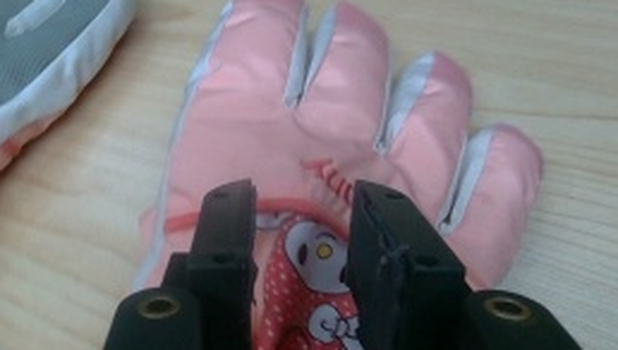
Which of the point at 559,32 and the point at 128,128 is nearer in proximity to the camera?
the point at 128,128

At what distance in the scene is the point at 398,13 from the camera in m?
0.226

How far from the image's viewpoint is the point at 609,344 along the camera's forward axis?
0.519 feet

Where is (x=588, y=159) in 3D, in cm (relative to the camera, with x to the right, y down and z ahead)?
(9.5, -0.5, 19.0)

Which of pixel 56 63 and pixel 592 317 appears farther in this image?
pixel 56 63

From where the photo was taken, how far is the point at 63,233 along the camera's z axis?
173 mm

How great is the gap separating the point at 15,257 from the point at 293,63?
0.380ft

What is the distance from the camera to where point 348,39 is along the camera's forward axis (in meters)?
0.180

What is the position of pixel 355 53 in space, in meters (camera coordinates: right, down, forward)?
(0.015, -0.040, 0.177)

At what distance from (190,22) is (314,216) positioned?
0.134 meters

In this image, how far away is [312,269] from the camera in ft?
0.386

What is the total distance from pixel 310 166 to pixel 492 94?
9.5cm

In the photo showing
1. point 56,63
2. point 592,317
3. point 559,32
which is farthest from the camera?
point 559,32

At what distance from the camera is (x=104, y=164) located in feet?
0.616

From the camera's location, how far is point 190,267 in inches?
2.88

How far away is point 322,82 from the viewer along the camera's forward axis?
170 millimetres

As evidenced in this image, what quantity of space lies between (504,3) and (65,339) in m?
0.212

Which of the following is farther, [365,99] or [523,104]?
[523,104]

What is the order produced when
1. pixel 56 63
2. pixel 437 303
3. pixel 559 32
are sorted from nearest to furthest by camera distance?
pixel 437 303, pixel 56 63, pixel 559 32

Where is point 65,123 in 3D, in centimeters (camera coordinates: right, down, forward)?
(-9.6, -2.0, 19.7)

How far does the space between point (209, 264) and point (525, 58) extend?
0.587 feet

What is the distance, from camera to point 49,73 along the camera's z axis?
0.592 ft

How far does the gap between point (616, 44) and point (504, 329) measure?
0.188 meters
